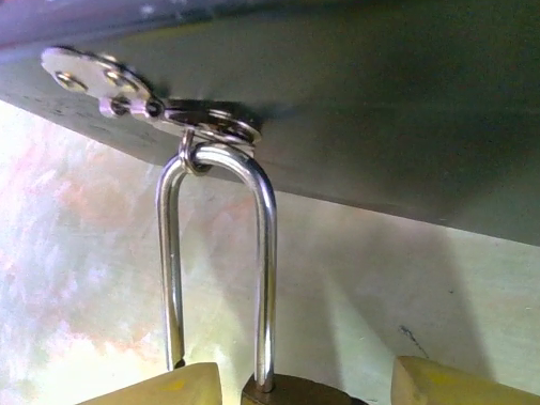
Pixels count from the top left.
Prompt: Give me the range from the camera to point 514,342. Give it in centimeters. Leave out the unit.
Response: 8

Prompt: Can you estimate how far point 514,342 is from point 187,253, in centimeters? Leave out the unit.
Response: 11

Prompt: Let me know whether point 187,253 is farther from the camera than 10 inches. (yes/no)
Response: No.

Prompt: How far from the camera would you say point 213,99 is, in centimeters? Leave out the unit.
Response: 6

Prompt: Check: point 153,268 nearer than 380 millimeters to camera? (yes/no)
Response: Yes.

